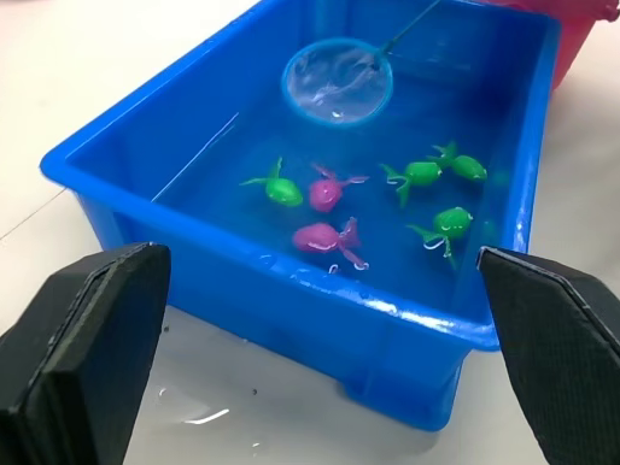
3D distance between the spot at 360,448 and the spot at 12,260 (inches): 8.1
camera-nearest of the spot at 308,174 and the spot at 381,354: spot at 381,354
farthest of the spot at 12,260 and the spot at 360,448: spot at 12,260
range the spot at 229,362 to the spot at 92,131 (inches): 4.8
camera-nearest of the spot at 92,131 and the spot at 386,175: spot at 92,131
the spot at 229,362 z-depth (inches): 8.8
